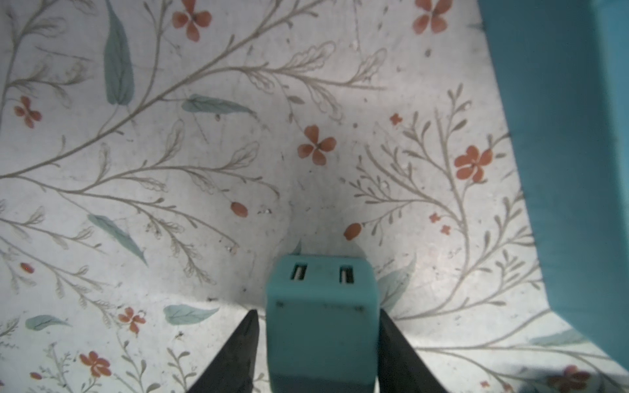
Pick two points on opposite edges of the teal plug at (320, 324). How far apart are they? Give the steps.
Physical size ~ 3.8 cm
Edge pixels: (266, 324), (378, 324)
Apparent size = 378 - 266 = 112 px
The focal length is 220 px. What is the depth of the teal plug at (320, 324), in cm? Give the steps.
Distance = focal length * physical size / apparent size = 220 * 3.8 / 112 = 7.5 cm
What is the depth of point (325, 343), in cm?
7.4
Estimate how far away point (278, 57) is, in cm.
8.0
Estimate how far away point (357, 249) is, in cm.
9.5
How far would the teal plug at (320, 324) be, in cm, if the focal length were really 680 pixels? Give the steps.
Distance = focal length * physical size / apparent size = 680 * 3.8 / 112 = 23.1 cm
